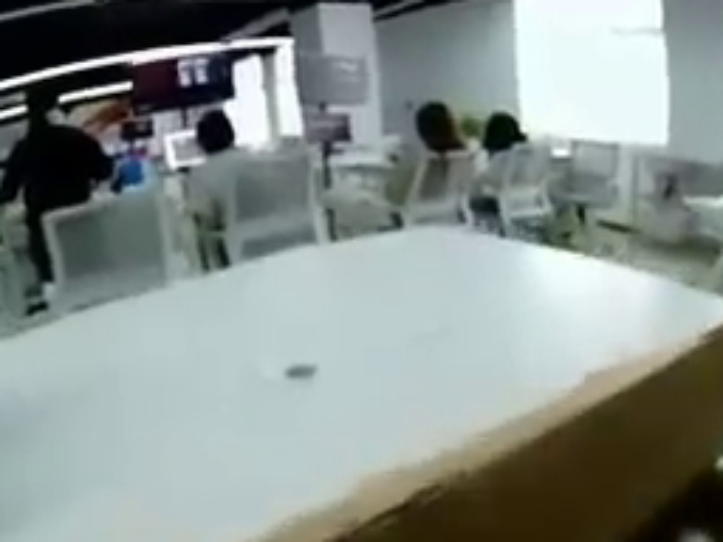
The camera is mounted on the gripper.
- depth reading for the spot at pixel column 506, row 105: 5.7 m
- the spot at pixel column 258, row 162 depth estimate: 2.7 m
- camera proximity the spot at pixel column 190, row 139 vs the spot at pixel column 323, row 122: the spot at pixel column 190, row 139
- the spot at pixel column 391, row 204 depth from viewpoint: 3.2 m
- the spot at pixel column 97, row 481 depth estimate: 0.5 m
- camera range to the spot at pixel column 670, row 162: 4.4 m
